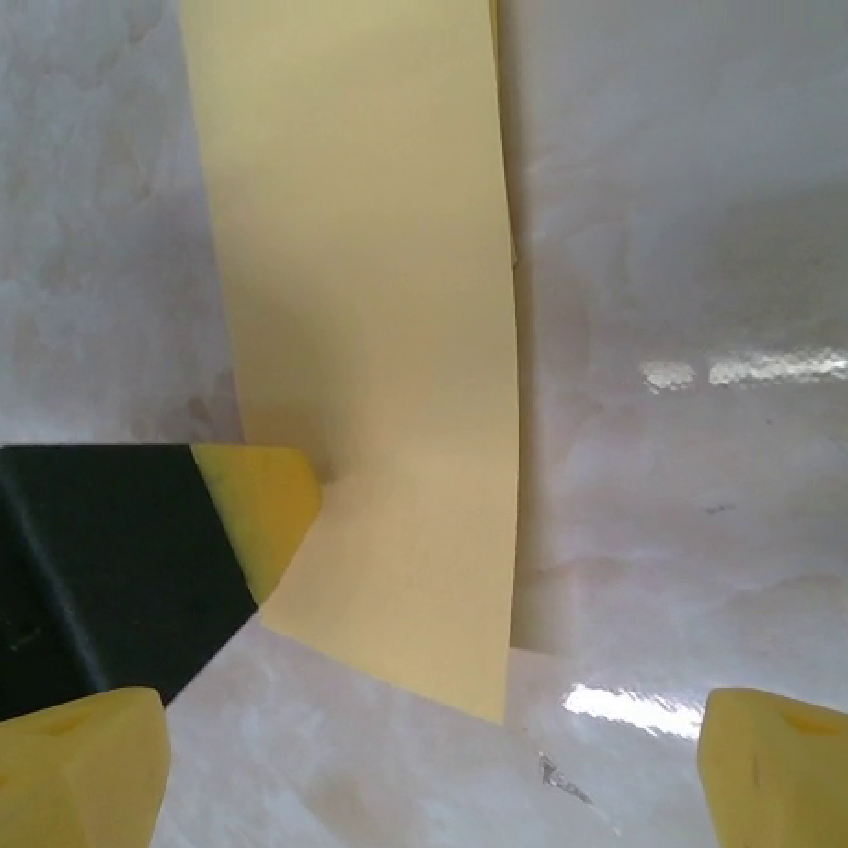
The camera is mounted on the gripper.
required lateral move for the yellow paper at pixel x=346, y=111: left
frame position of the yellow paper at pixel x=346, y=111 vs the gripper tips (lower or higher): higher
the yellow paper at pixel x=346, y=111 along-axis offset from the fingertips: 114 mm
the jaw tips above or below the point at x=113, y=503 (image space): below
